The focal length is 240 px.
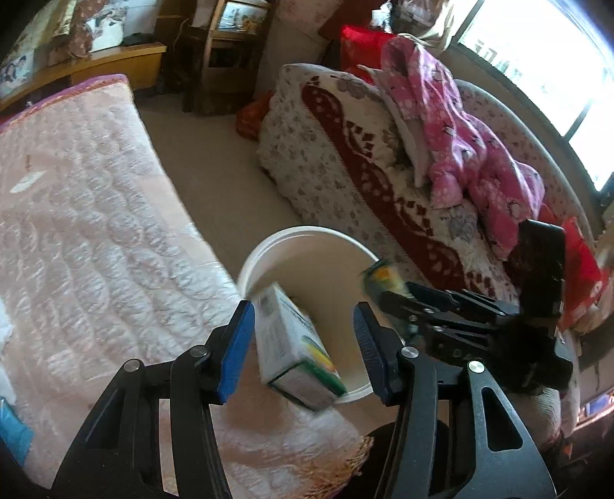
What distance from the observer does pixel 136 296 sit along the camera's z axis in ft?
0.484

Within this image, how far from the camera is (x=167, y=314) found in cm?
15.2

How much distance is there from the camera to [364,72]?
65.1cm

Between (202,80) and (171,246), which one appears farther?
(202,80)

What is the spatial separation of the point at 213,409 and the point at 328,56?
1.668 meters

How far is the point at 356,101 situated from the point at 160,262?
2.040 ft

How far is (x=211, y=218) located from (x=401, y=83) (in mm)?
735

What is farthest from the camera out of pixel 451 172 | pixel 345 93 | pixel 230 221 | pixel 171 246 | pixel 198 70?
pixel 198 70

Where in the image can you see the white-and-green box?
(294, 346)

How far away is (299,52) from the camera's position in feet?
3.534

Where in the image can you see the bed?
[96,230]

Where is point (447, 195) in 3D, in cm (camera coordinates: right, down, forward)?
(36.0, -14.0, 50.6)

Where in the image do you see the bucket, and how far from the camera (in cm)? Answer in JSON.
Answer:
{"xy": [269, 250], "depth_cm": 33.5}

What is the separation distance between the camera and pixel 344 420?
0.510ft

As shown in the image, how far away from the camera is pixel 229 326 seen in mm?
95

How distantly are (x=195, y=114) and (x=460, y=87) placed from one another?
4.682 ft

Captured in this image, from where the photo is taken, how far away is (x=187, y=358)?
70 millimetres

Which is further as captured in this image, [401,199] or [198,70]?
[198,70]

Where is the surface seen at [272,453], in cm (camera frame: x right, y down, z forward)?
(-2.2, 13.9, 11.7)

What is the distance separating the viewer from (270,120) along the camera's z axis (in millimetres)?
796
